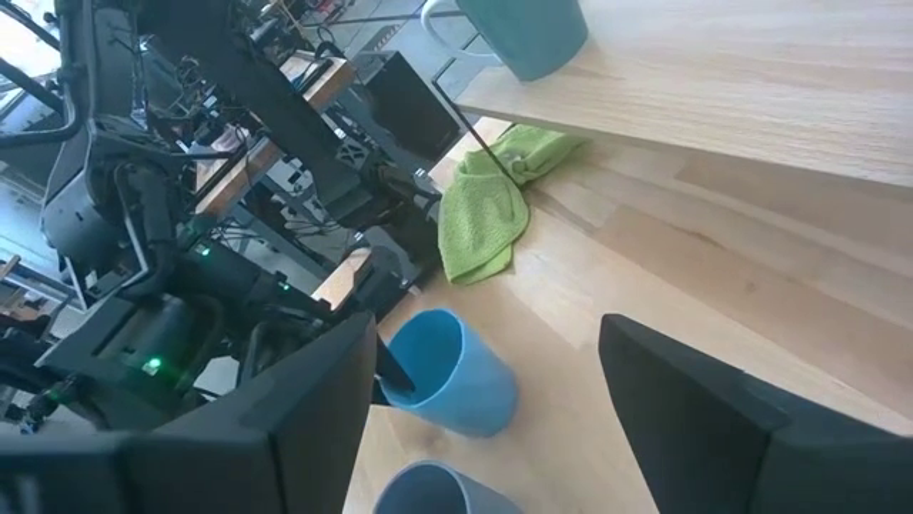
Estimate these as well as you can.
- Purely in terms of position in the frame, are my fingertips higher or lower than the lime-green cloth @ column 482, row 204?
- lower
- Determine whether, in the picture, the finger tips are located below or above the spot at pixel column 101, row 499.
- above
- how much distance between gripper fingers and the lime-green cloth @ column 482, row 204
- ~44.3 cm
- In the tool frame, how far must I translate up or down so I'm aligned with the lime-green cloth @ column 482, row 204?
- 8.0 cm down
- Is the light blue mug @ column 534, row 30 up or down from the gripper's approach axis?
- up
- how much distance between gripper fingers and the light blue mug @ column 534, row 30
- ~35.6 cm
